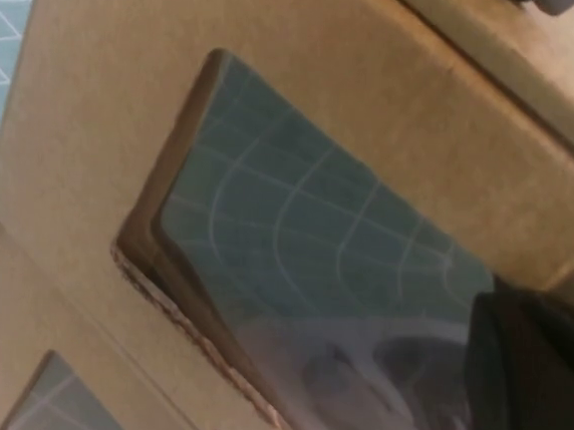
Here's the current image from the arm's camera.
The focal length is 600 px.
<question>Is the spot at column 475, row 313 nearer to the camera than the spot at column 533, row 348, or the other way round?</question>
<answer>The spot at column 533, row 348</answer>
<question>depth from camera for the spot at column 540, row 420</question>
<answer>6.9 cm</answer>
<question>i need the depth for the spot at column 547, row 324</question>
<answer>9.8 cm</answer>
